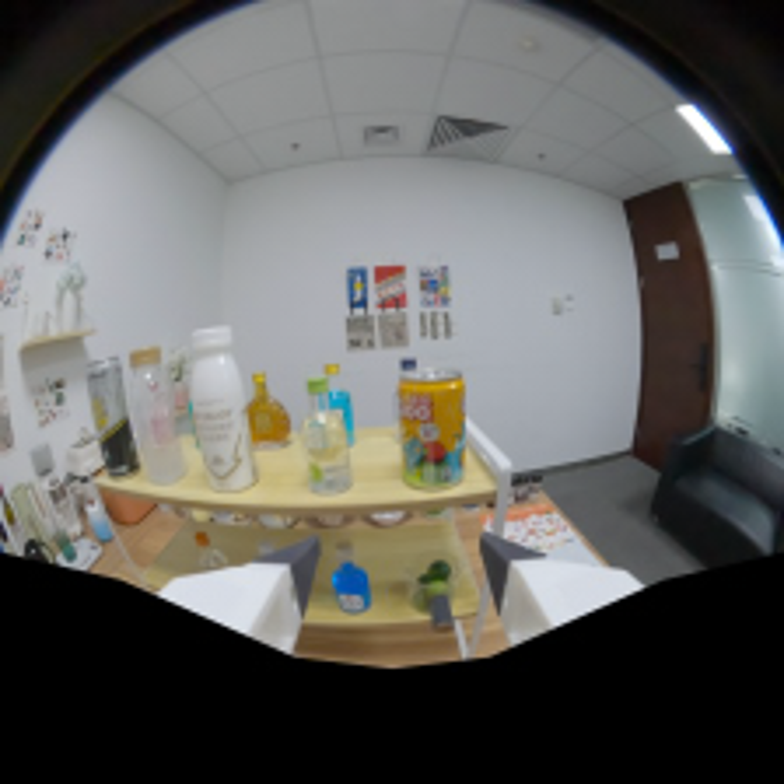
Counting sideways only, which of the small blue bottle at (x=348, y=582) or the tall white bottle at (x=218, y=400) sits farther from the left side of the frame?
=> The small blue bottle
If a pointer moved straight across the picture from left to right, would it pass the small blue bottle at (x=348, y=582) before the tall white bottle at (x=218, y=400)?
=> No
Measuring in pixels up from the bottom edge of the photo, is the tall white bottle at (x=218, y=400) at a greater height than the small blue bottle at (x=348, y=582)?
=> Yes
